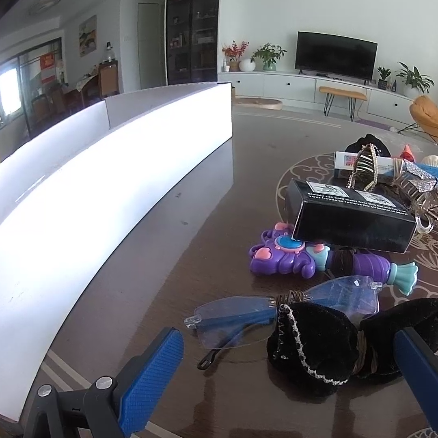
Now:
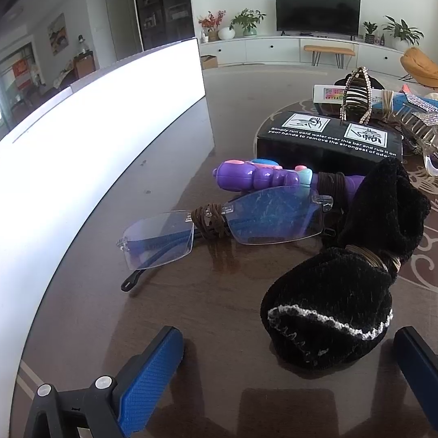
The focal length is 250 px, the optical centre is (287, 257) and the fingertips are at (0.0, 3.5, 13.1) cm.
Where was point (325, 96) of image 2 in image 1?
[346, 162]
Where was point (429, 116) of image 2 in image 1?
[423, 183]
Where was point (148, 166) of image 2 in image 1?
[181, 201]
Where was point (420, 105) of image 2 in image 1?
[416, 173]
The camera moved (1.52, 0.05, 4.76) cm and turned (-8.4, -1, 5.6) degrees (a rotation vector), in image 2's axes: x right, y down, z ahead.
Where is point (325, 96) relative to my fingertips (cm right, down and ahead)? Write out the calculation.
Match in image 1: (346, 162)
Lens distortion: too large to triangulate
Estimated depth ≈ 21.8 cm
Right of the camera ≈ 4.0 cm
Down from the camera ≈ -16.8 cm
Offset = (right, down, depth) - fingertips = (4.0, -16.8, 21.8) - (0.0, 3.5, 13.1) = (4.0, -20.3, 8.7) cm
Between the fingers? no
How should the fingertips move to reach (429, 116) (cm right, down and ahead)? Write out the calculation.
Match in image 1: (423, 183)
Lens distortion: too large to triangulate
Estimated depth ≈ 18.0 cm
Right of the camera ≈ 13.4 cm
Down from the camera ≈ -13.3 cm
Offset = (right, down, depth) - fingertips = (13.4, -13.3, 18.0) - (0.0, 3.5, 13.1) = (13.4, -16.8, 4.9) cm
Between the fingers? no
